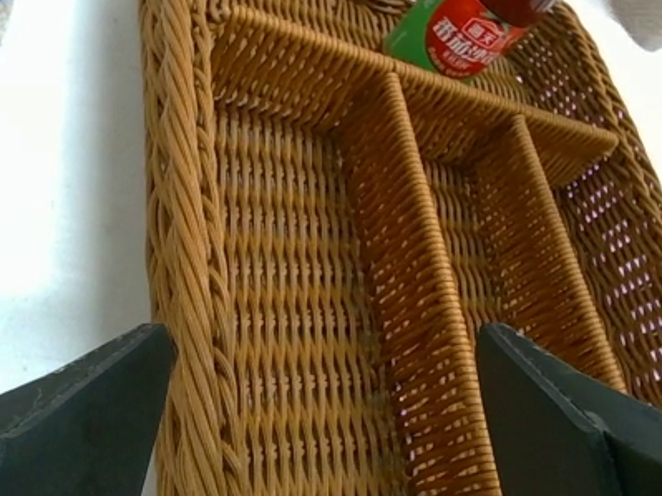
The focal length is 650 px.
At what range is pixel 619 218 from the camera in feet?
1.259

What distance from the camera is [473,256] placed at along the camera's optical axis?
34.6 centimetres

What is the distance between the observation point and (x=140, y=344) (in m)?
0.131

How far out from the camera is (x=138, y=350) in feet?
0.423

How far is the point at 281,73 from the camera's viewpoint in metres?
0.291

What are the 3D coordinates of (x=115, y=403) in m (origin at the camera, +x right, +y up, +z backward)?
(-0.039, -0.028, -0.116)

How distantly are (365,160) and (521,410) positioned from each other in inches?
8.28

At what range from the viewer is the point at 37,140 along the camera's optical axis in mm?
258

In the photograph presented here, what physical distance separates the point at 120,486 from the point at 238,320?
14.1cm

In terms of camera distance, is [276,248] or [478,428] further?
[276,248]

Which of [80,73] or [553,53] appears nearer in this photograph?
[80,73]

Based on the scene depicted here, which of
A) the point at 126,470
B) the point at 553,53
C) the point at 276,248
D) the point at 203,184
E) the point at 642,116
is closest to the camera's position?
the point at 126,470

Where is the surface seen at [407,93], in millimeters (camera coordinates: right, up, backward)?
(37, 74, -313)

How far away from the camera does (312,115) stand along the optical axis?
0.320m

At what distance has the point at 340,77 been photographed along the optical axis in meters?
0.299

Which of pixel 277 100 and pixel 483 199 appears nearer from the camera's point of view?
pixel 277 100

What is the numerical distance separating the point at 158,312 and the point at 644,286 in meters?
0.276

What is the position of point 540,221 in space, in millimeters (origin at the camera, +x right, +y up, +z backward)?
(104, 13, -320)

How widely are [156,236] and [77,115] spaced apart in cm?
6.9

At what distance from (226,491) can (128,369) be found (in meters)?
0.064

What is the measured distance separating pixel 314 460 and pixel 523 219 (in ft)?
0.548

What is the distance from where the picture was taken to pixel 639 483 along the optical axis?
2.57 inches

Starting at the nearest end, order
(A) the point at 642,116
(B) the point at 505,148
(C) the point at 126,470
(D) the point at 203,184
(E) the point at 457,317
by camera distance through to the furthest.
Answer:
(C) the point at 126,470, (D) the point at 203,184, (E) the point at 457,317, (B) the point at 505,148, (A) the point at 642,116
